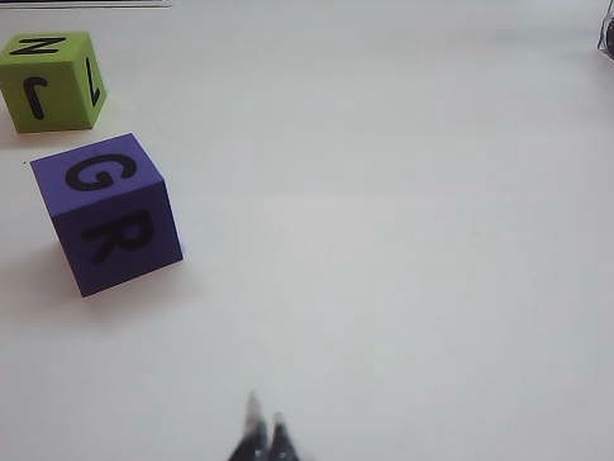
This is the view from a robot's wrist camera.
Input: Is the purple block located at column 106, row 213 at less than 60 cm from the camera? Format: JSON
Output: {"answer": true}
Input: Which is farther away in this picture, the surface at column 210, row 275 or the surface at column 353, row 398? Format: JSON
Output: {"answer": "surface at column 210, row 275"}
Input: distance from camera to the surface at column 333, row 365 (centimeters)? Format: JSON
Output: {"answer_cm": 24.2}
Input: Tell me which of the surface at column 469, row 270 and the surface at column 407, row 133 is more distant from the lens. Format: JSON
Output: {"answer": "surface at column 407, row 133"}
